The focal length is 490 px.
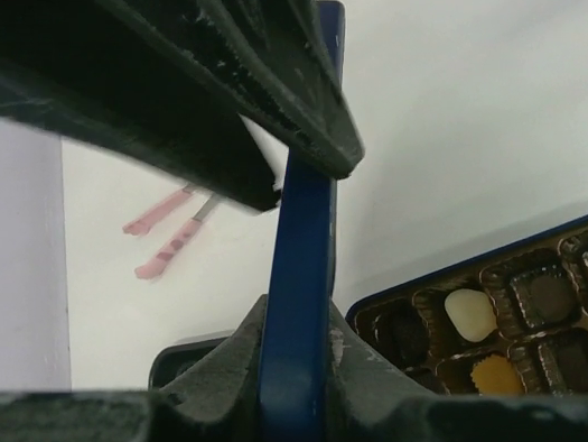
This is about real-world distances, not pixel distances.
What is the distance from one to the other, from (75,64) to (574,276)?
0.256 metres

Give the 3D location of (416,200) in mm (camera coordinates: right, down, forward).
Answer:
(89, -15, 353)

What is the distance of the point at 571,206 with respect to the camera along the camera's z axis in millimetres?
289

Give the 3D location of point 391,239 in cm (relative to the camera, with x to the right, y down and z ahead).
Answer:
(7.3, 1.4, 36.1)

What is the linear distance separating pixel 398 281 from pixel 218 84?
292 mm

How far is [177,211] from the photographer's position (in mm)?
522

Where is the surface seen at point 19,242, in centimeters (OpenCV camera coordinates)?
(-36.8, 3.0, 65.0)

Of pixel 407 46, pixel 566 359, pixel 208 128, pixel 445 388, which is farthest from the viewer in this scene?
pixel 407 46

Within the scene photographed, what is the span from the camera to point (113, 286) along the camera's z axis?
1.895 feet

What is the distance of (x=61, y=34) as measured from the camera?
78mm

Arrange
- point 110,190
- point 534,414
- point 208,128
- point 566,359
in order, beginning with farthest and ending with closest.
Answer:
point 110,190, point 566,359, point 208,128, point 534,414

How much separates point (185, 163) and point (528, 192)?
0.886 feet

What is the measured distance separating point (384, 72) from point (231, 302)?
0.797 ft

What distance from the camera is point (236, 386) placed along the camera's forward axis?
7.7cm

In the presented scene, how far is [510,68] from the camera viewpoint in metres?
0.326

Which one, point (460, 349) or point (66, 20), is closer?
point (66, 20)

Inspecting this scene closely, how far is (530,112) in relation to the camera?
1.028 ft

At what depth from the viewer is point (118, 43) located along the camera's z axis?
85 millimetres

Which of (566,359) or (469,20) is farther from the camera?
(469,20)

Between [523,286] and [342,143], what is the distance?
8.82 inches

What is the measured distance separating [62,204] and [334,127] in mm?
690

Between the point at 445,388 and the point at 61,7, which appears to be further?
the point at 445,388

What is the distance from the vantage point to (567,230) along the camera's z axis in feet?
0.793
